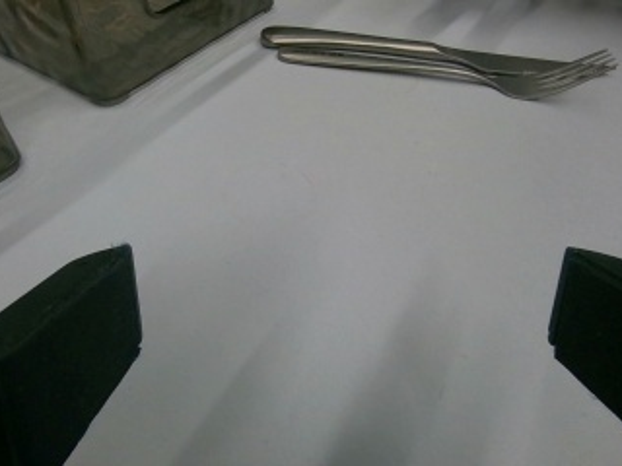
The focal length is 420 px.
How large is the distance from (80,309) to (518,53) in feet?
1.030

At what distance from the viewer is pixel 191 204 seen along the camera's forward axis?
6.87 inches

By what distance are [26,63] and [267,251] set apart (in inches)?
6.45

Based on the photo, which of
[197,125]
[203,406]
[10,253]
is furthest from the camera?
[197,125]

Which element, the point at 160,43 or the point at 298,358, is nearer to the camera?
the point at 298,358

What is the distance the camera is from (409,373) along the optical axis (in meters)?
0.142

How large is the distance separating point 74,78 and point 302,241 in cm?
13.6

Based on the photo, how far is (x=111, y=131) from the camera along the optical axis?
0.640 feet

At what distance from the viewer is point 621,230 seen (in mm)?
196

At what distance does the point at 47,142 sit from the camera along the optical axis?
0.186 metres

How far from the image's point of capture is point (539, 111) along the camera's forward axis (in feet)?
0.813

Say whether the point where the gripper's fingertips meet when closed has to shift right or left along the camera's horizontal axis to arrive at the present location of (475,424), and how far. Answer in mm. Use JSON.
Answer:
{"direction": "right", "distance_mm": 44}

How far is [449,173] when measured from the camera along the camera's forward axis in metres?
0.205

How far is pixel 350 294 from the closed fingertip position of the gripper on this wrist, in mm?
47

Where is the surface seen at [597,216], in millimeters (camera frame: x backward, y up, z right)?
(-199, 8, 136)

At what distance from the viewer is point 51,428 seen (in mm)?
61

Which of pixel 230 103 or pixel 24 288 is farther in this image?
pixel 230 103

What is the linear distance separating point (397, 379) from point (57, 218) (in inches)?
5.52

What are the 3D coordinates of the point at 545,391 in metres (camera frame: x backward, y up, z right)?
(-0.144, -0.054, 0.080)

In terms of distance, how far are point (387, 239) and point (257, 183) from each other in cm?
6.1

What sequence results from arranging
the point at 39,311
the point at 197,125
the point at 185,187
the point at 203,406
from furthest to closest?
1. the point at 197,125
2. the point at 185,187
3. the point at 203,406
4. the point at 39,311

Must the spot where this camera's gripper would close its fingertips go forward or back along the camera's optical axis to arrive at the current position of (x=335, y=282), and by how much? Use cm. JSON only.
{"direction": "forward", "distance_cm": 4.6}

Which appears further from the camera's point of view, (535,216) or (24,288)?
(535,216)

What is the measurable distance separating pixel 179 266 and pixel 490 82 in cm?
21.3

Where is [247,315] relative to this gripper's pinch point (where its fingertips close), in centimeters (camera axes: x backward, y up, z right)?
(-3.4, -2.1, -3.1)

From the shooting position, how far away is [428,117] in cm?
23.1

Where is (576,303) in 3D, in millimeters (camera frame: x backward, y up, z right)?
(-76, -13, 48)
